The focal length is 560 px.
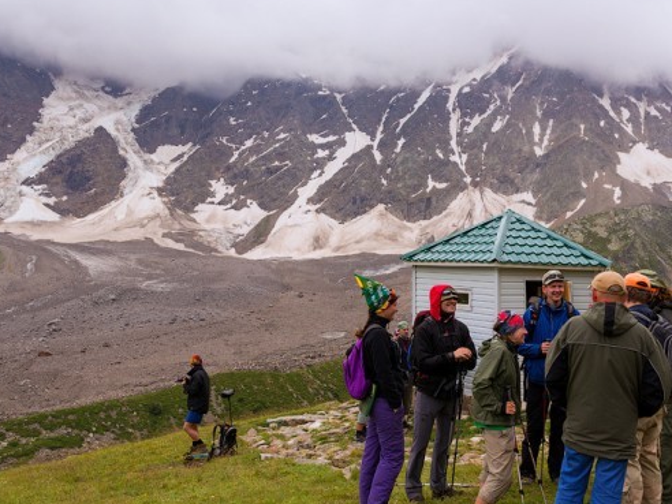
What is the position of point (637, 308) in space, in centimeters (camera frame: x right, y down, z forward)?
(399, 75, 717)

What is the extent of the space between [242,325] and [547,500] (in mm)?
54021

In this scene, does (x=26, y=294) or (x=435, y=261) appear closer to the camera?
(x=435, y=261)

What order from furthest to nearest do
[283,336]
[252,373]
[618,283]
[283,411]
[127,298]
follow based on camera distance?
[127,298] > [283,336] > [252,373] > [283,411] > [618,283]

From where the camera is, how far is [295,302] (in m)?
79.4

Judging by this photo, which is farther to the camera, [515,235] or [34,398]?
[34,398]

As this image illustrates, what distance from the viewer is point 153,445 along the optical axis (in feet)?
68.7

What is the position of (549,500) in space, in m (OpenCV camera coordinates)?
(3.36, 3.91, 8.53)

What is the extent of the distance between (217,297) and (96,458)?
5802 cm

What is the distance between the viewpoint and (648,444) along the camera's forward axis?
22.9 feet

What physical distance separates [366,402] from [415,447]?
5.12 feet

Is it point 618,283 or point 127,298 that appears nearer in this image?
point 618,283

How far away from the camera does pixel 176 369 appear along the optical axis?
1643 inches

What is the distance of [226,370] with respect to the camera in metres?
41.1

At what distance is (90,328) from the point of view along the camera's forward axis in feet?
189

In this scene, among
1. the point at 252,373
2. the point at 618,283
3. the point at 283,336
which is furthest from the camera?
the point at 283,336

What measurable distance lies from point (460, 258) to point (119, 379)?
29.3 m

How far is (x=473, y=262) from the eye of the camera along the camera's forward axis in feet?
60.7

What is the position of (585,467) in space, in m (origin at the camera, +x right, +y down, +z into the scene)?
(2.84, 2.46, 6.17)

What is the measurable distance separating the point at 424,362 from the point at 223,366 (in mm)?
36842

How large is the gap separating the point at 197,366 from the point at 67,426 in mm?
18321

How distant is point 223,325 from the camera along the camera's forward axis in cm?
5992

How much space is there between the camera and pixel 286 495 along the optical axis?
11.1 metres
